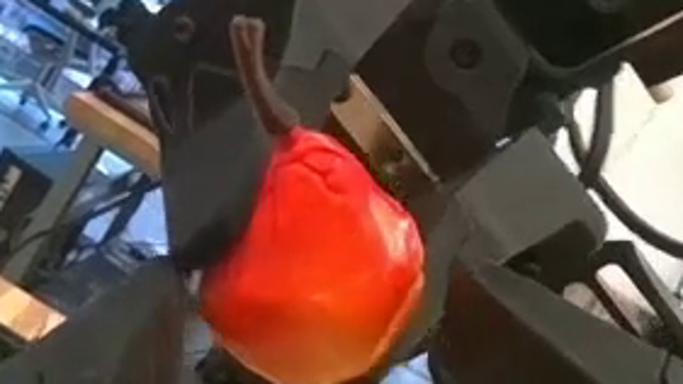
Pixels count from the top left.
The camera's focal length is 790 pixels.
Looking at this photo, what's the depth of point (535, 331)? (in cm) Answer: 8.3 centimetres.
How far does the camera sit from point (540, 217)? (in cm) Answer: 15.9 centimetres.
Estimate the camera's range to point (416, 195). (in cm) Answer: 17.2 centimetres.
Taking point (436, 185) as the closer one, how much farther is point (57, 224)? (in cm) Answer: 164.9 centimetres.
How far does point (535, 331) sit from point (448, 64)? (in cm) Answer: 10.1 centimetres.
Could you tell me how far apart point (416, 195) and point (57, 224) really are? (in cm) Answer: 179.1 centimetres.
